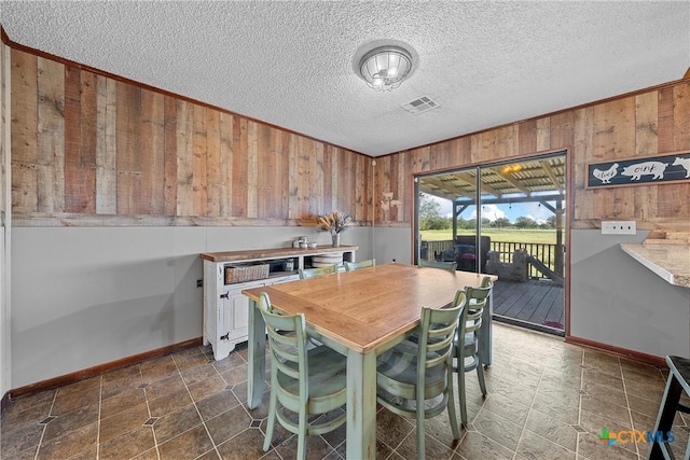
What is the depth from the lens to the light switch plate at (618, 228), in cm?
256.8
